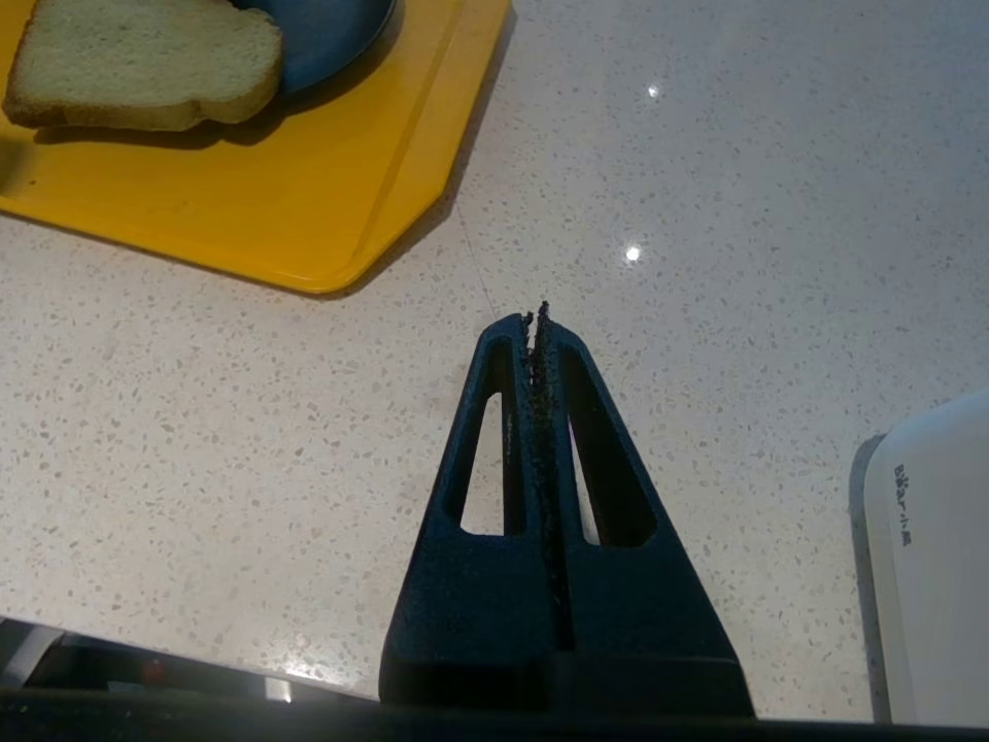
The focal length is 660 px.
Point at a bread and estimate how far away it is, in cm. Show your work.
Position in the image: (157, 65)
Endpoints: (12, 65), (280, 65)
Apparent size = 280 - 12 = 268 px
True size ≈ 13.1 cm
Depth = focal length · true size / apparent size = 660 · 13.1 / 268 = 32.3 cm
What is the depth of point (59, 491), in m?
0.285
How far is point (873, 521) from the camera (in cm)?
28.9
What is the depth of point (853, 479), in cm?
31.6
